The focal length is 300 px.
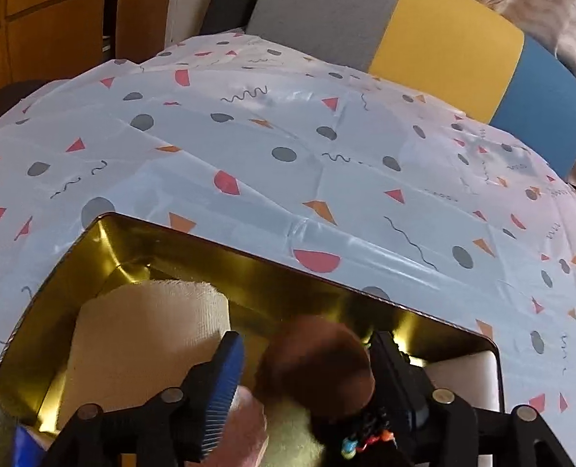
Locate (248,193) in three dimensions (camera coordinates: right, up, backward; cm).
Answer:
(-3.5, 3.6, -26.4)

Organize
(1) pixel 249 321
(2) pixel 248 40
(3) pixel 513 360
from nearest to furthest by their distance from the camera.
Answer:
1. (1) pixel 249 321
2. (3) pixel 513 360
3. (2) pixel 248 40

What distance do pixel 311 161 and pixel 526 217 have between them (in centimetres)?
42.5

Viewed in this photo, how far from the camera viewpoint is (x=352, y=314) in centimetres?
17.3

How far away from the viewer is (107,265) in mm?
181

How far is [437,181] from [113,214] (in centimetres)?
42.6

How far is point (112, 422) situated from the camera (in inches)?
2.39

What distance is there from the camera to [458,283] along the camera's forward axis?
0.848 ft

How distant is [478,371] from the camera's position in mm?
140

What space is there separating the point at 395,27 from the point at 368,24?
7.4 cm

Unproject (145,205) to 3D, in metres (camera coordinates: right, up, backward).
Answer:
(-0.118, 0.025, -0.229)

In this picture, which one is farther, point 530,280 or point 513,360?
point 530,280

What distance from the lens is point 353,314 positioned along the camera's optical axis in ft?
0.567

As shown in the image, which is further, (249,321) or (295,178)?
(295,178)

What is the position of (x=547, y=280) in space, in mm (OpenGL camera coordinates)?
(386, -61, -318)

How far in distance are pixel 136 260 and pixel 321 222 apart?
155 mm

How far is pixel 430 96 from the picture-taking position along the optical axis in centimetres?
70.1

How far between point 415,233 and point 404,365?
230 millimetres

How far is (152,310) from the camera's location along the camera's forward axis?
0.461 ft

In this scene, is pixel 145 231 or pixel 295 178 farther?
pixel 295 178

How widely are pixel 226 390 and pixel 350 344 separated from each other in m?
0.062

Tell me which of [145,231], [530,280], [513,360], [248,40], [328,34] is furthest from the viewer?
[328,34]

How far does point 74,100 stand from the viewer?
32.3 cm
